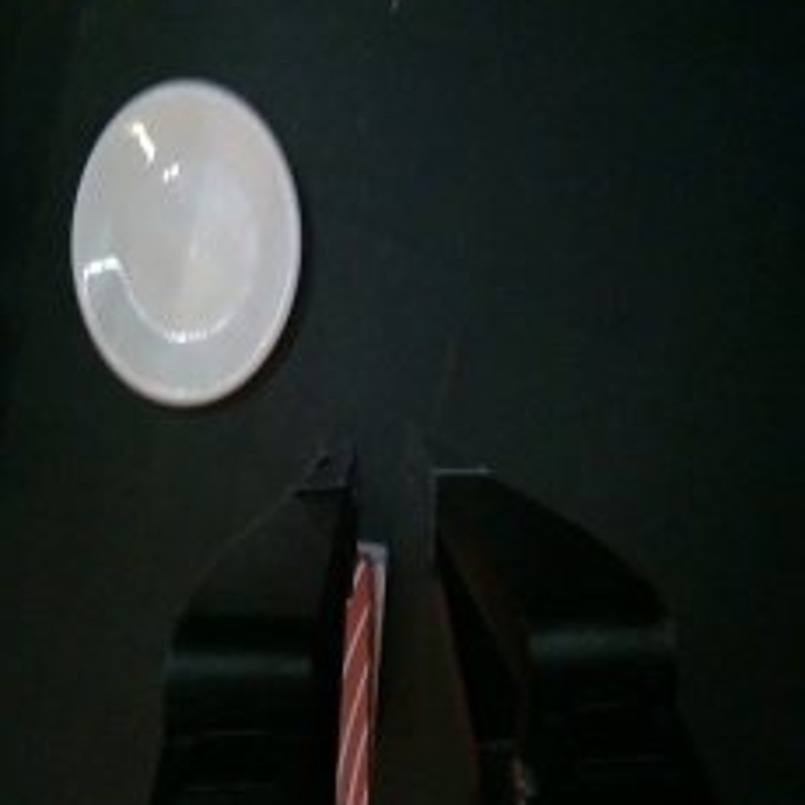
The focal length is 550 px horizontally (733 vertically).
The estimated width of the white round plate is 9.7 centimetres.
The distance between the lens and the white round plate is 22.8 centimetres.
